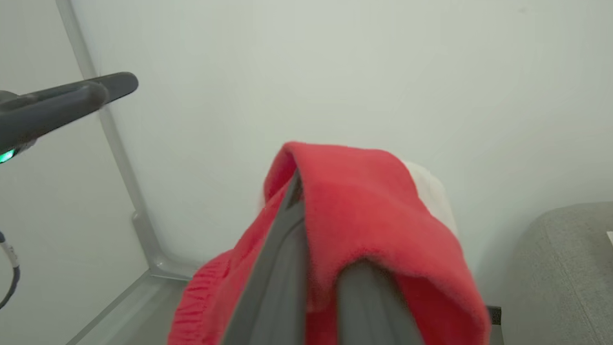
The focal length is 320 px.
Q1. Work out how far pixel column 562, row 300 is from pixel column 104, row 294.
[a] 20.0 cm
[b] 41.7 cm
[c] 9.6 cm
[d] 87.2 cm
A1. [d] 87.2 cm

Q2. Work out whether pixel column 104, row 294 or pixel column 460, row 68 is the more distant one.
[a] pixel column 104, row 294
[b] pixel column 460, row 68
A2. [a] pixel column 104, row 294

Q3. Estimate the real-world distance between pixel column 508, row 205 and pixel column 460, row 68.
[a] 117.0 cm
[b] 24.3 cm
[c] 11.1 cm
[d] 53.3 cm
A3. [b] 24.3 cm

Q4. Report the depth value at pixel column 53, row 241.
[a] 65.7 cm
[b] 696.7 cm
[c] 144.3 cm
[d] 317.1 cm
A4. [a] 65.7 cm

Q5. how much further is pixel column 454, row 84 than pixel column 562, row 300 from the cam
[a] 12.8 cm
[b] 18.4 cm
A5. [a] 12.8 cm

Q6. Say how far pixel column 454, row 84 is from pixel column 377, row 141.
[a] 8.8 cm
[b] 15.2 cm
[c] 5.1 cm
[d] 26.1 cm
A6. [b] 15.2 cm

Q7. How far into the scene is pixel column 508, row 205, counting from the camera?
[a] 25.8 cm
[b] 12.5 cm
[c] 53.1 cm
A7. [c] 53.1 cm

